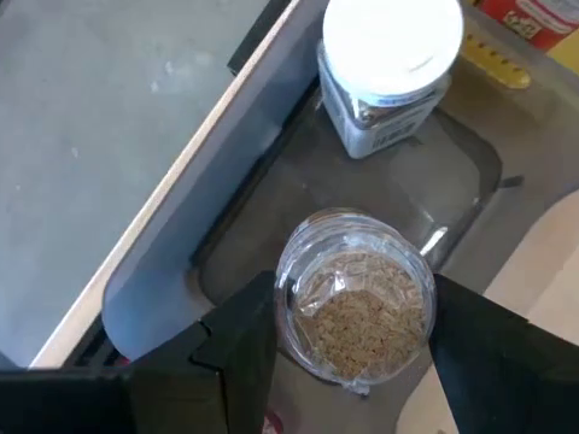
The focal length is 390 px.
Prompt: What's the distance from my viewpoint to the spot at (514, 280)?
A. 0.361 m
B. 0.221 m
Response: B

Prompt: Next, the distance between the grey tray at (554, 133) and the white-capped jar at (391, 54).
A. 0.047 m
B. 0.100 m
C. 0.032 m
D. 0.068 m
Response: B

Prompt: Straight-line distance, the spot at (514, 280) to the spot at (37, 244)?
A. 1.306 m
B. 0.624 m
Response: A

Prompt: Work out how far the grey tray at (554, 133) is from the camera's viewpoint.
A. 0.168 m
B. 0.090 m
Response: A

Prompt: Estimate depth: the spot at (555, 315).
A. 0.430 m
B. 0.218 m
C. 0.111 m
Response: B

